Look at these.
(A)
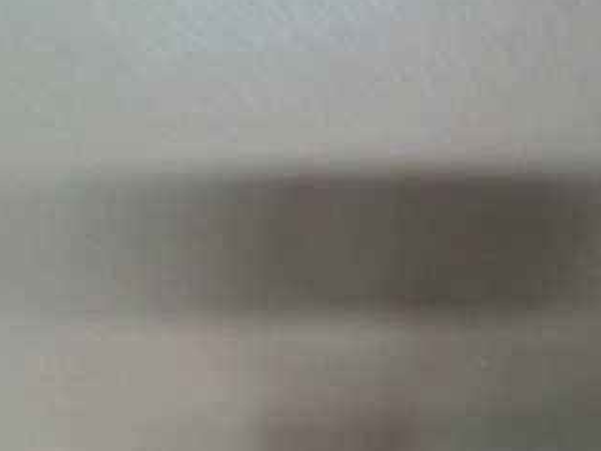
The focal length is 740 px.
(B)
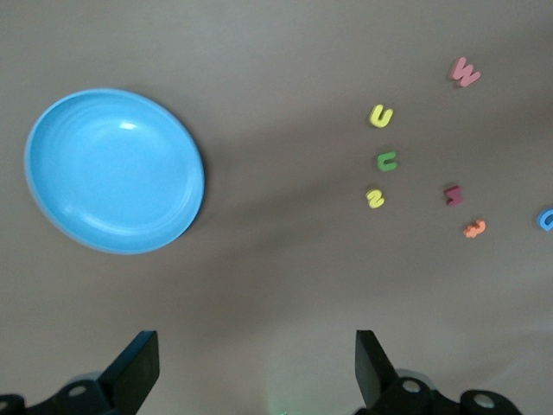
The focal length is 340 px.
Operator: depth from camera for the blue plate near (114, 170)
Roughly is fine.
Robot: 408 millimetres or so.
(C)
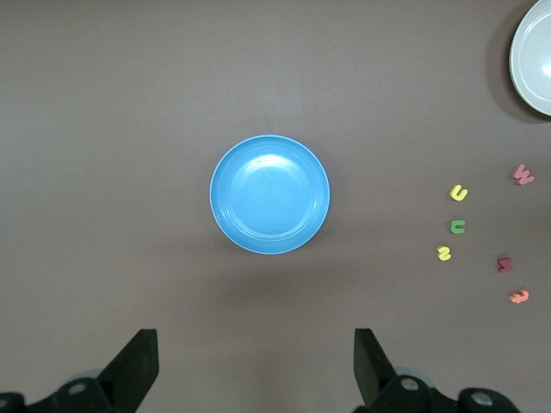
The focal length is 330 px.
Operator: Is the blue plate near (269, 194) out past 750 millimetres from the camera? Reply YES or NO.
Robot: NO
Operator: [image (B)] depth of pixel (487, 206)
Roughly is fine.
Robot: The depth is 481 millimetres.
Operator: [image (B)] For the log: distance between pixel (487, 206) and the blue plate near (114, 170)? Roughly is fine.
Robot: About 511 millimetres apart.
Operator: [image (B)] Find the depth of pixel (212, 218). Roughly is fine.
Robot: Maybe 446 millimetres.
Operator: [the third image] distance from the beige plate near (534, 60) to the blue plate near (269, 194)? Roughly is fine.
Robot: I get 479 millimetres.
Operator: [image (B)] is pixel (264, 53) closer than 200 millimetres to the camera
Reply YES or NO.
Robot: NO
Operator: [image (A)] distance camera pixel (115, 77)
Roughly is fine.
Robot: I'd say 147 millimetres.
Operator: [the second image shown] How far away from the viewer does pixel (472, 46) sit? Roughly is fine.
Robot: Looks like 400 millimetres.
